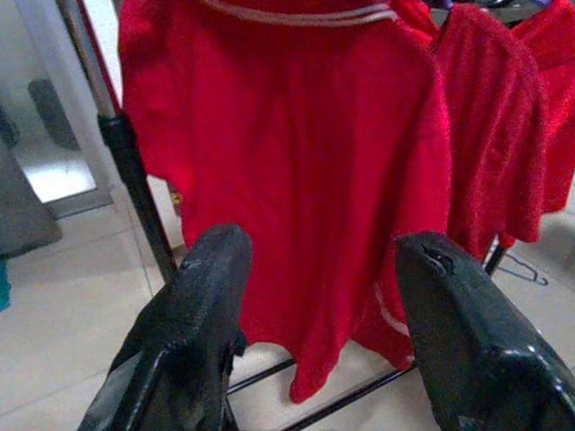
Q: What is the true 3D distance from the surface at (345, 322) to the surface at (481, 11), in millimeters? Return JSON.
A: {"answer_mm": 411}
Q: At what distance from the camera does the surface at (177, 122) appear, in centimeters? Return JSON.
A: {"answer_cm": 42.8}
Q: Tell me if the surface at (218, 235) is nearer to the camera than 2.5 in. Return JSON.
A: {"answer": false}
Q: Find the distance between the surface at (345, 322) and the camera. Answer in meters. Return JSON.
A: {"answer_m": 0.519}
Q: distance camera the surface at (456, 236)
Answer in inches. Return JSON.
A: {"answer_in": 21.0}
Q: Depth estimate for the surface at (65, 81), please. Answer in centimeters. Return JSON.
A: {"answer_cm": 110.5}
